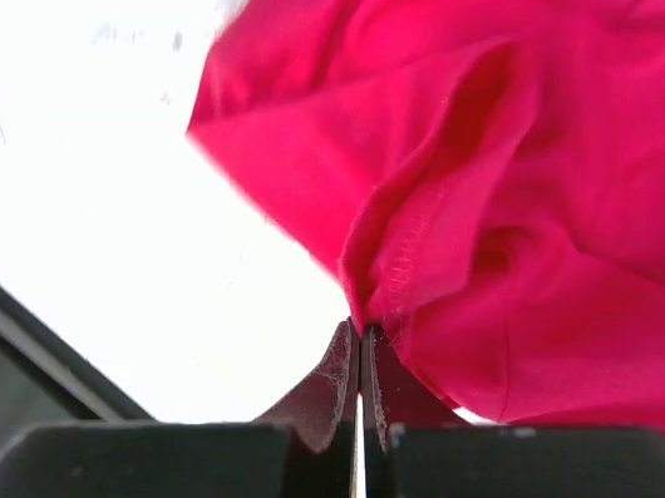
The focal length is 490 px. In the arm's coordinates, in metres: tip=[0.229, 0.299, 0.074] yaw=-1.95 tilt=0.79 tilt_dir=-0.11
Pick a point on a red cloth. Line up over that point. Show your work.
Red cloth: pixel (571, 153)
Where the gripper would land: (400, 301)
Error right in the picture ≈ 0.065 m
Error up in the picture ≈ 0.059 m
Picture right, in the arm's axes = (cos(yaw), sin(yaw)) = (cos(-1.95), sin(-1.95)) = (-0.370, -0.929)
Picture up, in the arm's axes = (-sin(yaw), cos(yaw)) = (0.929, -0.370)
Move = error right · picture right + error up · picture up = 0.065 · (-0.370, -0.929) + 0.059 · (0.929, -0.370) = (0.031, -0.082) m
New position = tip + move = (0.229, 0.299) + (0.031, -0.082) = (0.260, 0.217) m
Distance to move = √(0.031² + (-0.082)²) = 0.088 m
Lined up before the move (within 0.02 m)? 0.088 ≥ 0.02, so no
